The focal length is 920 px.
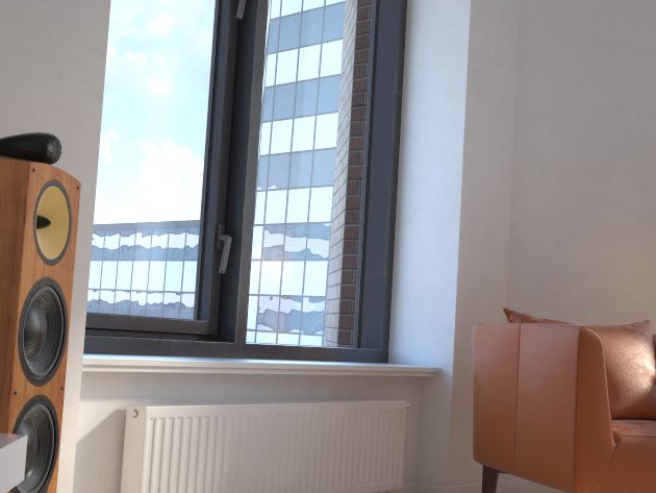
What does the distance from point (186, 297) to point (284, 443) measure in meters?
0.66

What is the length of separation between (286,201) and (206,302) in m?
0.65

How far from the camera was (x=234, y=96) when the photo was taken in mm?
3629

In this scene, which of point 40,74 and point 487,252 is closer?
point 40,74

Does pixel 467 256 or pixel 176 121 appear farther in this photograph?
pixel 467 256

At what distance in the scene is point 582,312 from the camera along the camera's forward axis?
175 inches

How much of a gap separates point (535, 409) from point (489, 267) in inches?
46.7

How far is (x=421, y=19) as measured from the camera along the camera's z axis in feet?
14.3

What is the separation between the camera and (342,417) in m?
3.50

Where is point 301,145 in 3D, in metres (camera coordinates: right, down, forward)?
(-0.12, -0.44, 3.99)

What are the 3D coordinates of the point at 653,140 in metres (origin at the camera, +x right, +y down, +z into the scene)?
(1.55, -0.51, 4.56)

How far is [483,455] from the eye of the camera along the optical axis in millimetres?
3582

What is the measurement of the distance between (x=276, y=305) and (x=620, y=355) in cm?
135

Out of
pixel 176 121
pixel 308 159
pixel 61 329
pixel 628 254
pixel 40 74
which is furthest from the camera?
pixel 628 254

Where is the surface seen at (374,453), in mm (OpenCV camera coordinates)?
(181, 818, 3653)

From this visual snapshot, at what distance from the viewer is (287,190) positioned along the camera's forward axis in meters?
3.92

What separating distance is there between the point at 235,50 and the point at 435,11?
1135mm

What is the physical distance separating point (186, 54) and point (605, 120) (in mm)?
2147

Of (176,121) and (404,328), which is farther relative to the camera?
(404,328)

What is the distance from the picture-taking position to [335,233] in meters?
4.17

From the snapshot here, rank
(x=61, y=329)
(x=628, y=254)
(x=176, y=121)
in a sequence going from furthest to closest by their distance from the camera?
(x=628, y=254), (x=176, y=121), (x=61, y=329)

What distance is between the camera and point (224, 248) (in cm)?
348

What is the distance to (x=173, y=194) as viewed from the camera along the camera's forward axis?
134 inches
